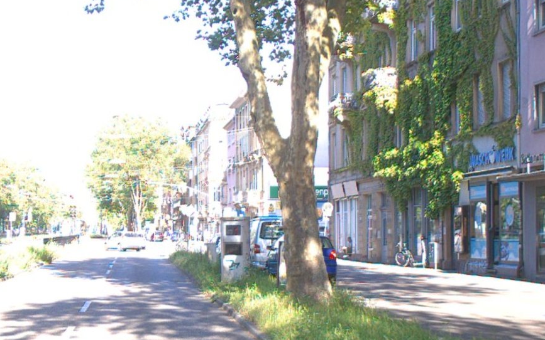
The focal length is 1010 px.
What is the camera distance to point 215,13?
2436 centimetres

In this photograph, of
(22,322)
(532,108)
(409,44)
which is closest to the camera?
(22,322)

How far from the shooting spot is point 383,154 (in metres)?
49.6

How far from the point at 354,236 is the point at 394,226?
7.99 meters

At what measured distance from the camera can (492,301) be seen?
925 inches

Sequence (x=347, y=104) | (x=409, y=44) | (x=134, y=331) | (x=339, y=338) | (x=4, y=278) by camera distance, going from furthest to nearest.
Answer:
(x=347, y=104)
(x=409, y=44)
(x=4, y=278)
(x=134, y=331)
(x=339, y=338)

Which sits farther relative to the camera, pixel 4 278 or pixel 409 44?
pixel 409 44

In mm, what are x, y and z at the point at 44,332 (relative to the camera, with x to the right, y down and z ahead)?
(-3499, 2383, 15271)

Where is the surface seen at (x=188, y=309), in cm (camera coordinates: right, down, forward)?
(-173, 275, 2076)

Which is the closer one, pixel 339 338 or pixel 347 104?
pixel 339 338

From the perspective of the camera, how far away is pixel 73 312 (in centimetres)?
1942

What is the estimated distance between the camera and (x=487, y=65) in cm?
3682

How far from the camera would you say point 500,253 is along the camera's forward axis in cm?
3631

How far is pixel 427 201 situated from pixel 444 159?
3774mm

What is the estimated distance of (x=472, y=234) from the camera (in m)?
38.2

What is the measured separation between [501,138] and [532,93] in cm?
293

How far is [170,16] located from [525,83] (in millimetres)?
14323

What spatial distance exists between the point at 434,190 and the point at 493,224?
5.41 meters

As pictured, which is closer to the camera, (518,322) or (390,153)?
(518,322)

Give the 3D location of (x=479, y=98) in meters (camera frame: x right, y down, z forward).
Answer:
(7.46, -2.46, 38.15)

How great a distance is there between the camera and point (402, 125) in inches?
1835

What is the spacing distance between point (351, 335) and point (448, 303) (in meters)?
11.3

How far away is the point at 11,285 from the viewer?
27941 mm
